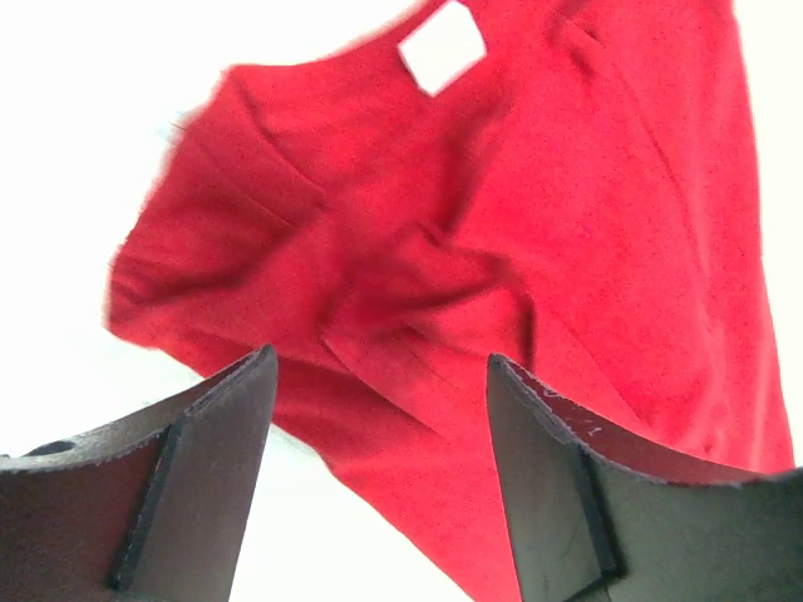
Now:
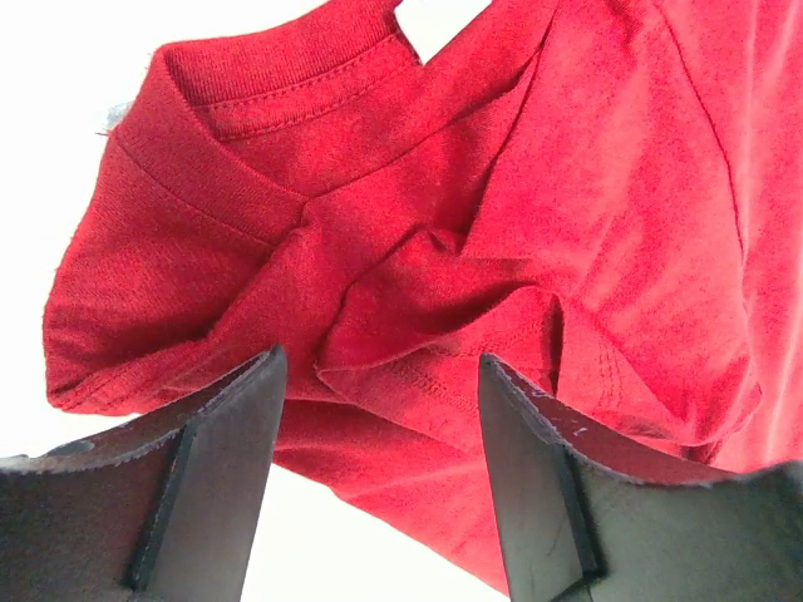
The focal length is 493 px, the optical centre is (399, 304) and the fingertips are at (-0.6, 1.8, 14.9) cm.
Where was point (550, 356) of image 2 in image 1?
[523, 352]
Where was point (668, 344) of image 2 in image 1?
[634, 353]
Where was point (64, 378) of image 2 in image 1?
[120, 309]
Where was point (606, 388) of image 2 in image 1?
[577, 388]
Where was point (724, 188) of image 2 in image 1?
[679, 216]
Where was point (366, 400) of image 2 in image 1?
[365, 373]
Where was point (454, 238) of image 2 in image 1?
[443, 235]
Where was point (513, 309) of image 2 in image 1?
[492, 304]
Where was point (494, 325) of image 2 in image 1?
[476, 317]
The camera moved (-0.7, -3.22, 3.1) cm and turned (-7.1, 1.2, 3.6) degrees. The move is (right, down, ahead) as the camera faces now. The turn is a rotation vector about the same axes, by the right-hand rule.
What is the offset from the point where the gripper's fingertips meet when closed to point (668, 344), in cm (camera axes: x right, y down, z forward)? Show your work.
Match in image 1: (634, 353)
Lens distortion: small
Corrected for the turn = (634, 353) rotated by (7.1, -1.2, -3.6) degrees = (621, 277)
Disparity in y = 277 − 344 = -67 px
Pixels from centre = 277 − 304 = -27 px
Depth = (focal length × move down − pixels from centre × move ahead) ÷ disparity = (493 × (-3.22) − (-27) × 3.1) ÷ (-67) = (-1587.46 − (-83.7)) ÷ (-67) = -1503.76 ÷ (-67) = 22.4 cm
Right of the camera = (x − centre x) × depth ÷ focal length = (668 − 399) × 22.4 ÷ 493 = 12.2 cm
Down from the camera = (y − centre y) × depth ÷ focal length = (344 − 304) × 22.4 ÷ 493 = 1.8 cm
From the fingertips = (right, down, depth) − fingertips = (12.2, 1.8, 22.4) − (-0.6, 1.8, 14.9) = (12.8, 0.0, 7.5) cm
Is that point where the fingertips would close? no
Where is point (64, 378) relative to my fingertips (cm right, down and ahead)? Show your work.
Match in image 1: (120, 309)
Lens distortion: small
Corrected for the turn = (120, 309) rotated by (7.1, -1.2, -3.6) degrees = (104, 266)
Disparity in y = 266 − 378 = -112 px
Pixels from centre = 266 − 304 = -38 px
Depth = (focal length × move down − pixels from centre × move ahead) ÷ disparity = (493 × (-3.22) − (-38) × 3.1) ÷ (-112) = (-1587.46 − (-117.8)) ÷ (-112) = -1469.66 ÷ (-112) = 13.1 cm
Right of the camera = (x − centre x) × depth ÷ focal length = (64 − 399) × 13.1 ÷ 493 = -8.9 cm
Down from the camera = (y − centre y) × depth ÷ focal length = (378 − 304) × 13.1 ÷ 493 = 2.0 cm
From the fingertips = (right, down, depth) − fingertips = (-8.9, 2.0, 13.1) − (-0.6, 1.8, 14.9) = (-8.3, 0.2, -1.8) cm
Is that point where the fingertips would close? no
